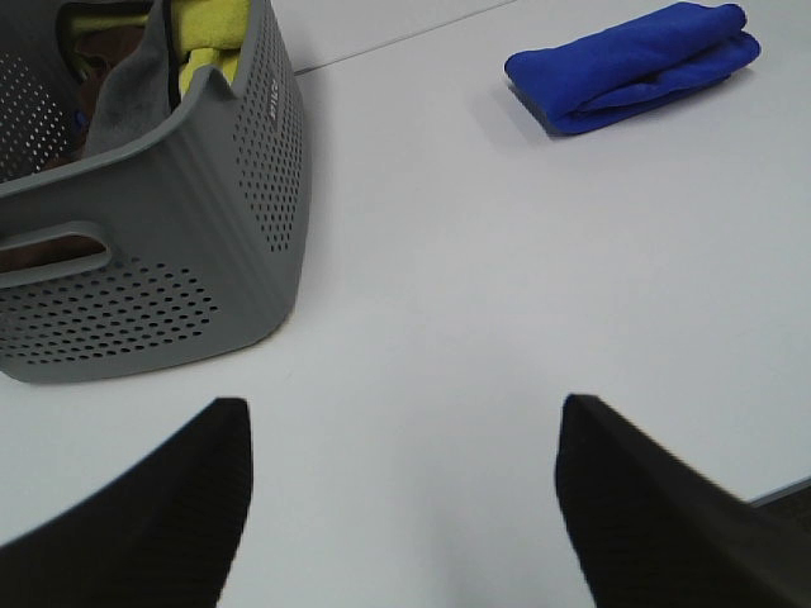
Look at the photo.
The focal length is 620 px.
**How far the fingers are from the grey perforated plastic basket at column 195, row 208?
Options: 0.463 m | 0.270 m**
0.270 m

